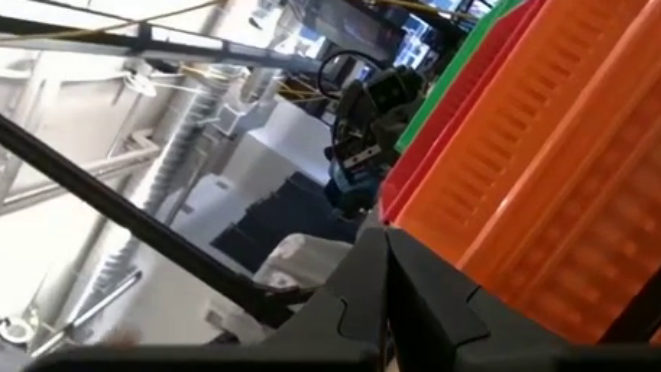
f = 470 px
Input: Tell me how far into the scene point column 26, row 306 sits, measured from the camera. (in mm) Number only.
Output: 3862
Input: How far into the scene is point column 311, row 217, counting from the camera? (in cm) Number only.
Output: 353.3
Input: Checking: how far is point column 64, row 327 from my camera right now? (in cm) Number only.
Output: 421.7
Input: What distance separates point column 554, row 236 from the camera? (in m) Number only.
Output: 0.118
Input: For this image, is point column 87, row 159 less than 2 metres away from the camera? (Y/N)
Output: N.
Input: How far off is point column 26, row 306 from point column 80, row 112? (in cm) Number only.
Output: 179.0
